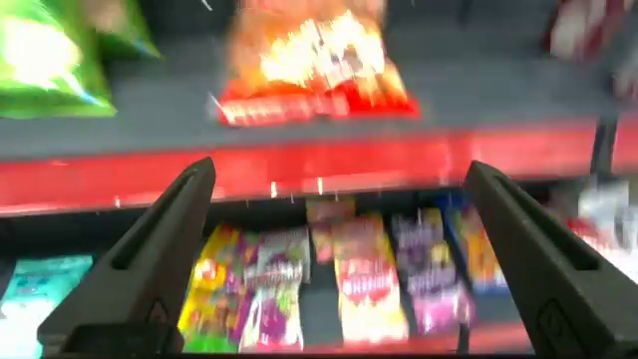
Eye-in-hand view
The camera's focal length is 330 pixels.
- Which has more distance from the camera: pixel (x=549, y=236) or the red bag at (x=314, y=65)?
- Out of the red bag at (x=314, y=65) and pixel (x=549, y=236), the one further from the camera is the red bag at (x=314, y=65).
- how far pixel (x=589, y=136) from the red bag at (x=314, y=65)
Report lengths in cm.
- The straight-line distance between pixel (x=589, y=136) and the red bag at (x=314, y=65) is 25.0 cm.
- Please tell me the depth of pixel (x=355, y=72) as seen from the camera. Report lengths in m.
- The estimated depth of pixel (x=355, y=72) from the camera is 0.276 m.
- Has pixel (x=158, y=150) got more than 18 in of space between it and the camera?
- No.
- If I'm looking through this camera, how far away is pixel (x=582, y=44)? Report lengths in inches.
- From where the picture was taken, pixel (x=582, y=44) is about 15.2 in away.
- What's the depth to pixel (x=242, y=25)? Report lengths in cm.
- Along the camera's viewing axis, pixel (x=242, y=25) is 30.5 cm out.
